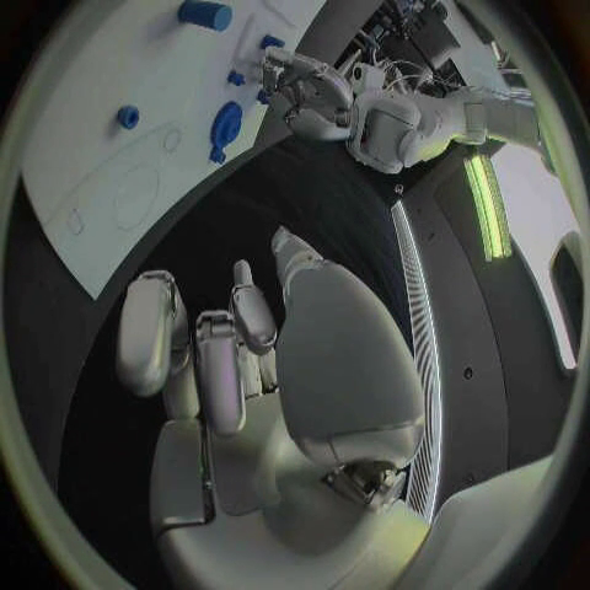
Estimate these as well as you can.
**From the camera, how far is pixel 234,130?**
19.5 centimetres

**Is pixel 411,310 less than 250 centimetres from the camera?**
yes

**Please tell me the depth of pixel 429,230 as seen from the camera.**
166.4 centimetres

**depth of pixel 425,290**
143.1 centimetres

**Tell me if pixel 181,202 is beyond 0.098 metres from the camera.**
yes

